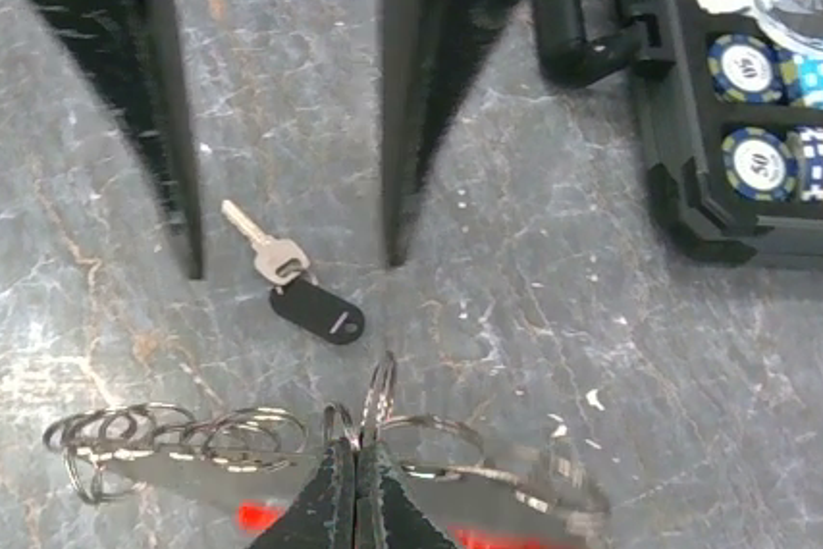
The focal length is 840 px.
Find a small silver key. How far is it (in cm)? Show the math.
Pixel: (282, 262)
Endpoints: (222, 203), (297, 278)
Size in the image = √((297 − 222)² + (278 − 203)²) = 106 px
True size ≈ 5.2 cm
Distance = focal length × true size ÷ size in the image = 840 × 5.2 ÷ 106 = 41.2 cm
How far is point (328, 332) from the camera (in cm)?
38.4
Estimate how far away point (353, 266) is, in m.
0.41
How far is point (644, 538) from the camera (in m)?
0.39
